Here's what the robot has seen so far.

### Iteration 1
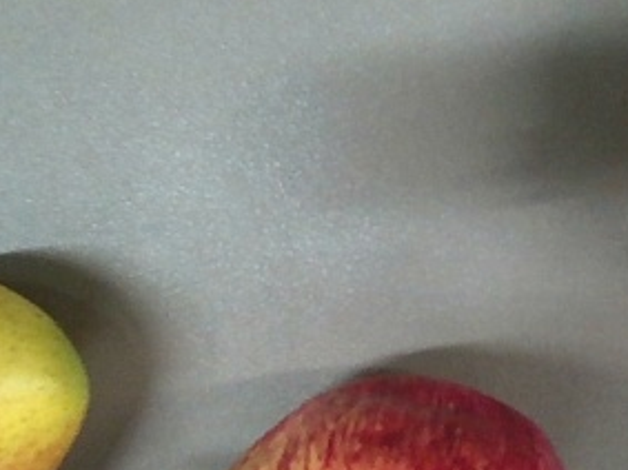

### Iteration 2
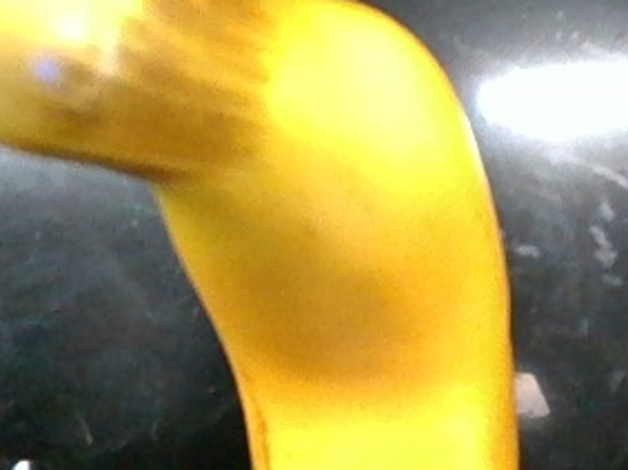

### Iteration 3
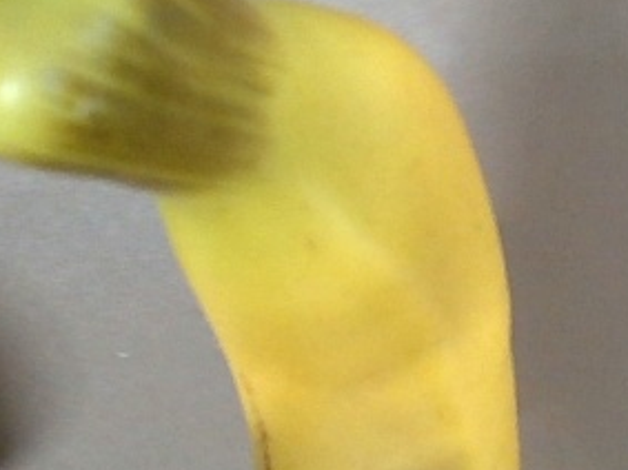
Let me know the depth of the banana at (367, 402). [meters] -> 0.110 meters
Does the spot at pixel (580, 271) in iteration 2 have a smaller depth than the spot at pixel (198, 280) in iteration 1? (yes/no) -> yes
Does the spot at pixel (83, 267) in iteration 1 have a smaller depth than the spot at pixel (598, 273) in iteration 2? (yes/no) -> no
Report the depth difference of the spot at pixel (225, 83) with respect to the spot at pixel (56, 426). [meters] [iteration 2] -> -0.063 meters
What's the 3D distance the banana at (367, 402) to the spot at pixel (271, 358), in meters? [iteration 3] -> 0.013 meters
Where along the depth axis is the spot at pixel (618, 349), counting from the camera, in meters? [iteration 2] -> 0.148 meters
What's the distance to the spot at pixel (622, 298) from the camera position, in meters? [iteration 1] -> 0.167 meters
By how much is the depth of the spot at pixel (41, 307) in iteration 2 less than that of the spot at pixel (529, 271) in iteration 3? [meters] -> 0.036 meters
